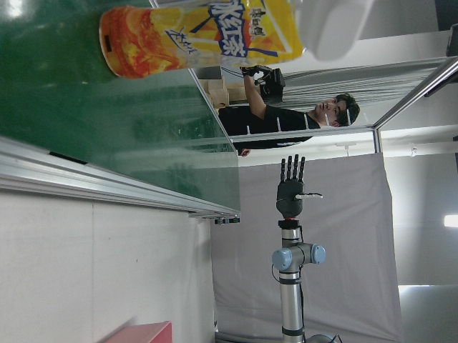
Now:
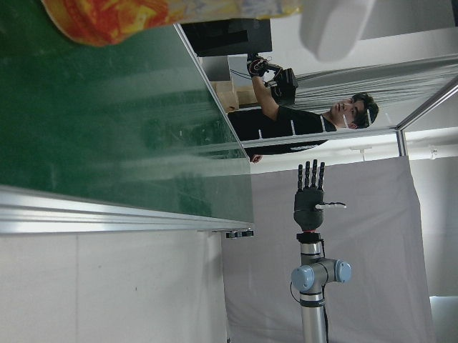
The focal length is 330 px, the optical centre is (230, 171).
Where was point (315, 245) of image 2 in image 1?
[294, 231]
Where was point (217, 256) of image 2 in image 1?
[207, 241]
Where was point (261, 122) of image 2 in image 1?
[249, 118]
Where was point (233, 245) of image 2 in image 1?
[221, 231]
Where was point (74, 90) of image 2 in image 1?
[119, 107]
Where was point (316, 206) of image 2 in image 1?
[296, 196]
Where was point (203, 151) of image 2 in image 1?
[195, 145]
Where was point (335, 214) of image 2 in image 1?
[315, 205]
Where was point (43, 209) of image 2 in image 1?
[105, 178]
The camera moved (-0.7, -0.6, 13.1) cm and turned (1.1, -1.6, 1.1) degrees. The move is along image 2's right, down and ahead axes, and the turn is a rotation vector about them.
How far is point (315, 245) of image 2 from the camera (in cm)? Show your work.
Match in image 1: (294, 231)
Lens distortion: small
Without the rotation = (294, 231) rotated by (-1.1, 1.6, -1.1) degrees = (305, 237)
Disparity in x = 305 - 315 = -10 px
Pixels from centre = 305 - 230 = 75 px
Depth = (focal length * move right - pixels from centre * move ahead) / disparity = (330 * (-0.7) - 75 * 13.1) / (-10) = (-231 - 982.5) / (-10) = -1213.5 / (-10) = 121.3 cm
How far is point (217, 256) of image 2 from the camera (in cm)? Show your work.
Match in image 1: (207, 241)
Lens distortion: small
Without the rotation = (207, 241) rotated by (-1.1, 1.6, -1.1) degrees = (218, 248)
Disparity in y = 248 - 256 = -8 px, too small to triangulate
Estimated depth: about 157.1 cm
